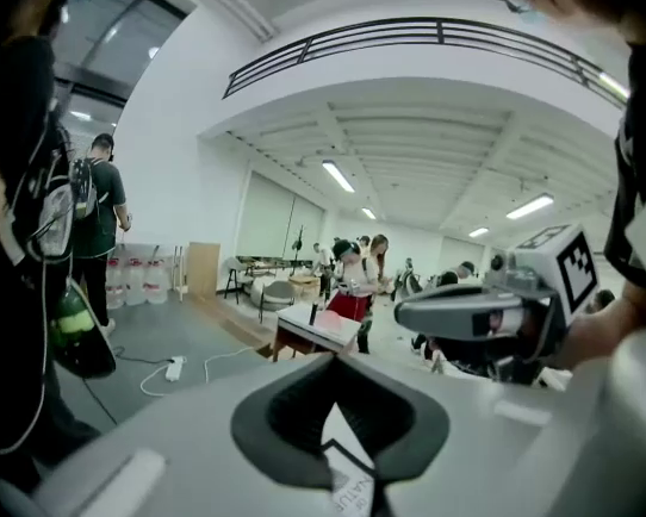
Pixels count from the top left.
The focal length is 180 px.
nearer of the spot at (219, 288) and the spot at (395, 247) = spot at (219, 288)
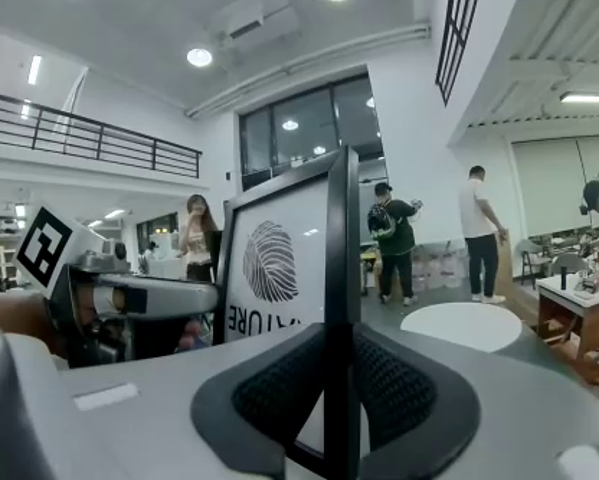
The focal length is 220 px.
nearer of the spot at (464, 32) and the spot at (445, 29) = spot at (464, 32)
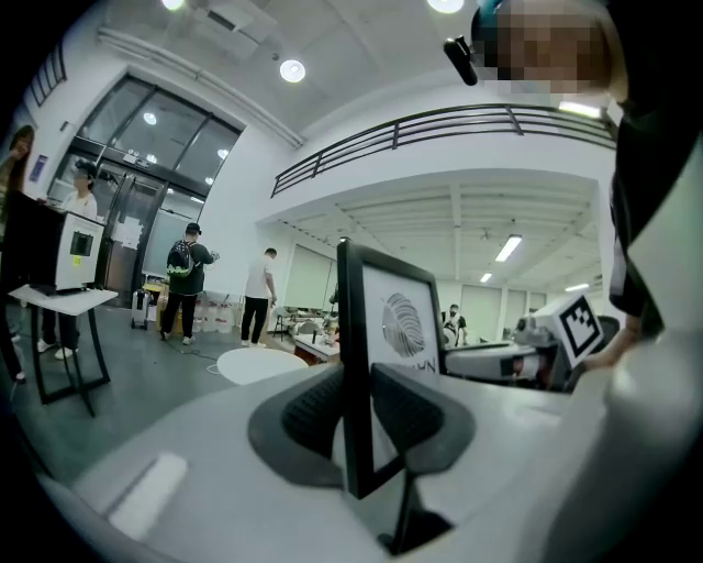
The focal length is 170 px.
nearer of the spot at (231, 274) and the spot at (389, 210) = spot at (389, 210)
